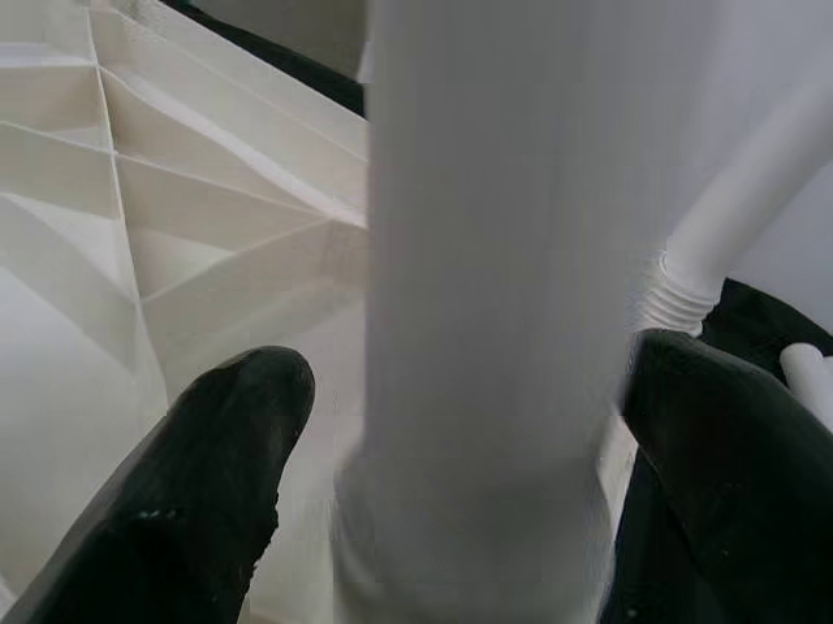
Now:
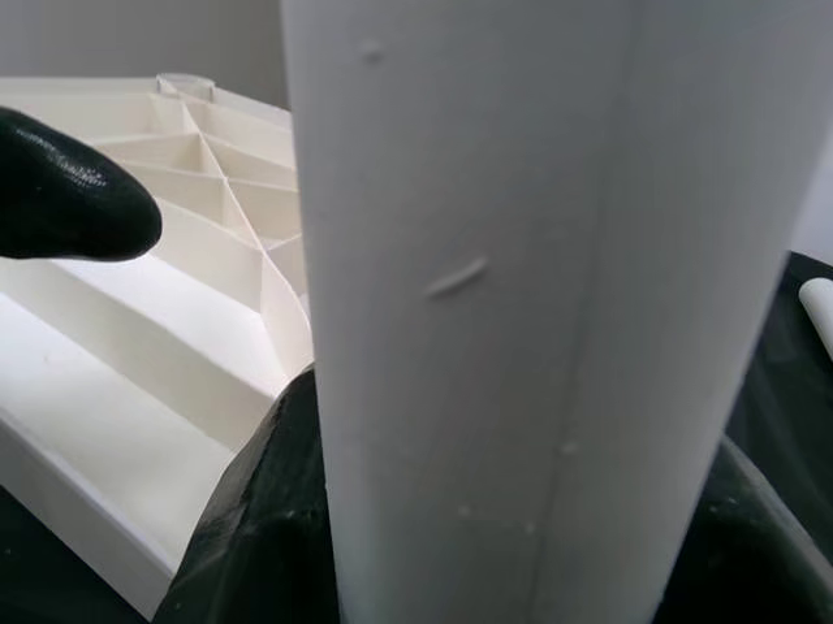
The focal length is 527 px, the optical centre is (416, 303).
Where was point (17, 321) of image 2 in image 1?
out of view
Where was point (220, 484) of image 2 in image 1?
on the gripper
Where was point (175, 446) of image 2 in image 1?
out of view
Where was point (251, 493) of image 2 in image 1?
on the gripper
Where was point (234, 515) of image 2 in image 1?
on the gripper
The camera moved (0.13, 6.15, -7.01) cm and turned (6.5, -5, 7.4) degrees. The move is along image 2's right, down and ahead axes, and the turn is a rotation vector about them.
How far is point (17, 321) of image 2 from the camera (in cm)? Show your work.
In image 1: out of view, so can't triangulate
Depth ~ 22.8 cm
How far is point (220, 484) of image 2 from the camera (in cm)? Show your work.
In image 1: it moves with the camera, so can't triangulate
Depth ~ 6.6 cm
